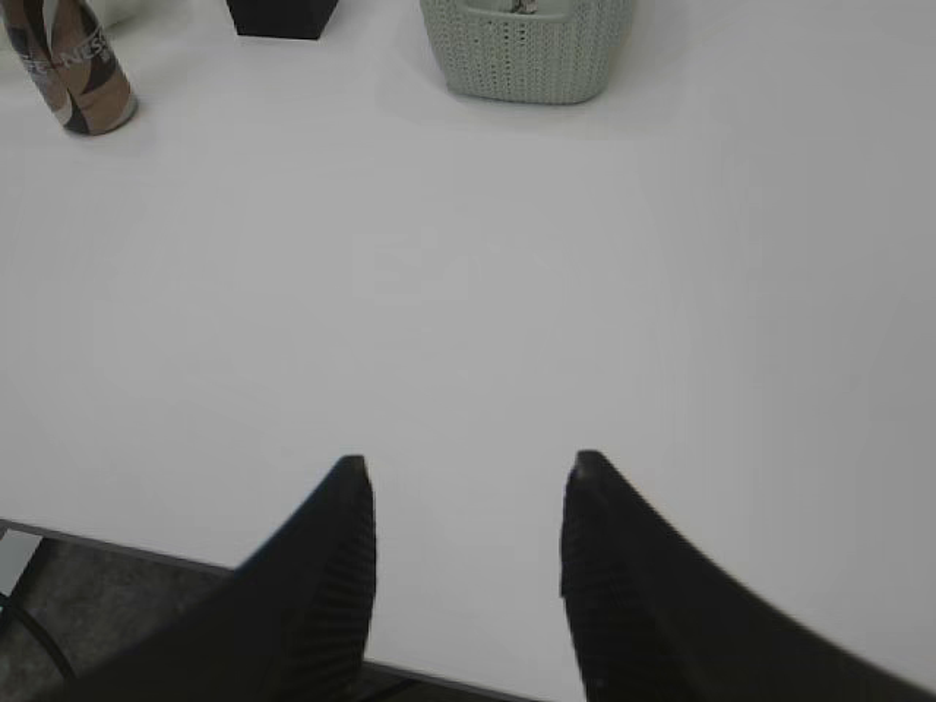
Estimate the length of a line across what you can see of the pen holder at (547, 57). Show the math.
Real size ≈ 12.5 cm
Opposite edges: (433, 51), (612, 51)
Size in the image = 612 − 433 = 179 px
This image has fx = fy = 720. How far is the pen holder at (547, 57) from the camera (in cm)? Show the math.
Distance from the camera = focal length × real size ÷ size in the image = 720 × 12.5 ÷ 179 = 50.3 cm
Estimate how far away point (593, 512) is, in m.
0.099
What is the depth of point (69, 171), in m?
0.515
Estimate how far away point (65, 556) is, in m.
1.118
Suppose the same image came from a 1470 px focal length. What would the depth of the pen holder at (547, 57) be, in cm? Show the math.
Distance from the camera = focal length × real size ÷ size in the image = 1470 × 12.5 ÷ 179 = 102.7 cm
